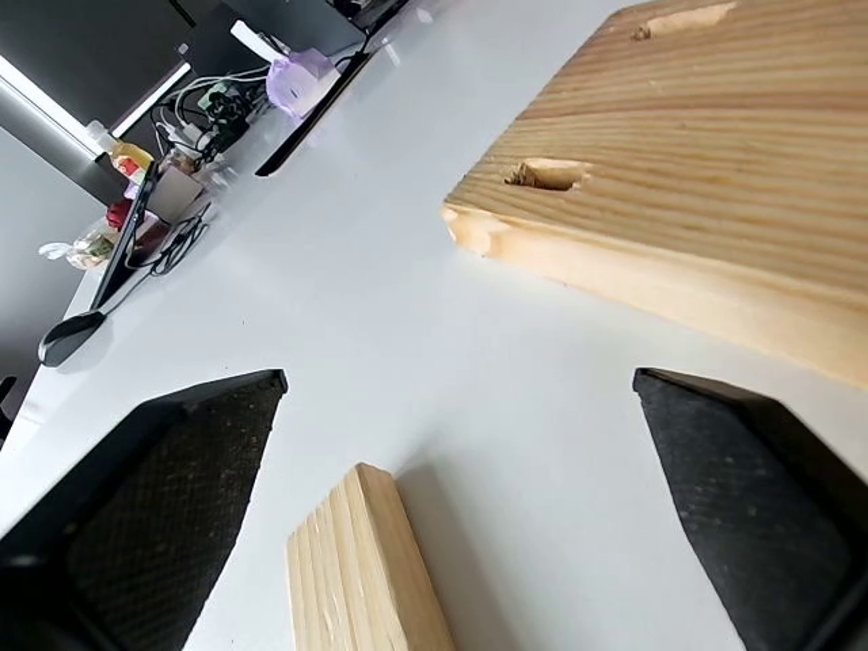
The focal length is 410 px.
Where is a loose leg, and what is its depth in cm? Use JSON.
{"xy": [375, 570], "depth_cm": 11.0}
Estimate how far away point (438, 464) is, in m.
0.145
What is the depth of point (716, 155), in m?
0.121
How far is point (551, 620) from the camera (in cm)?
10.0
